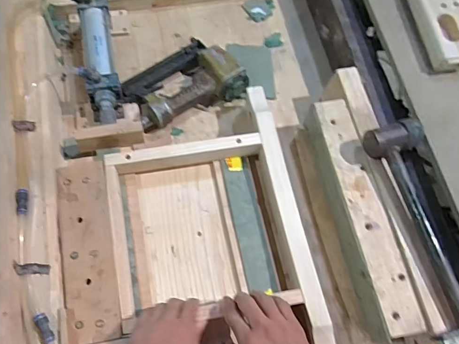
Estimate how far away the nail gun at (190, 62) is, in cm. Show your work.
Opposite edges: (144, 131), (243, 68)
True size ≈ 22.5 cm
Size in the image = √((243 - 144)² + (131 - 68)²) = 117 px
Focal length ≈ 360 px
Depth = focal length · true size / size in the image = 360 · 22.5 / 117 = 69.2 cm
